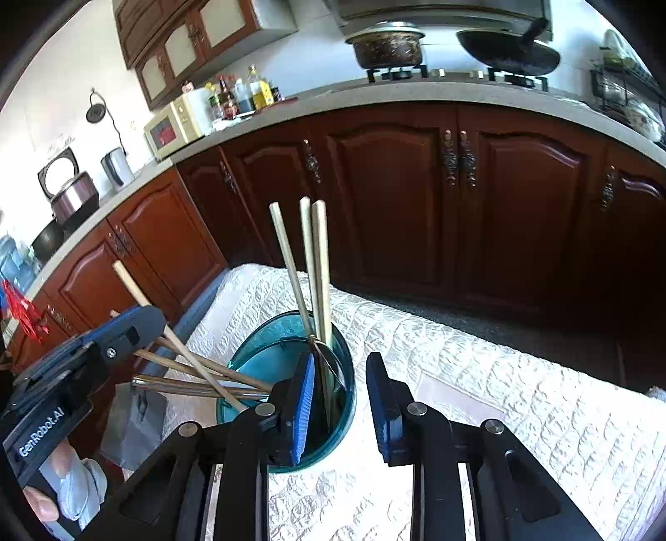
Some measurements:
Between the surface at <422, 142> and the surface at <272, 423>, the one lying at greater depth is the surface at <422, 142>.
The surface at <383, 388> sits 91 mm from the camera.
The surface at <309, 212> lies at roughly 153 mm from the camera.
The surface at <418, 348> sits 250 mm from the camera.
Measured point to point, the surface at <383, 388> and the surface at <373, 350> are 187 mm apart.
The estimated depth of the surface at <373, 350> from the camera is 275 mm.
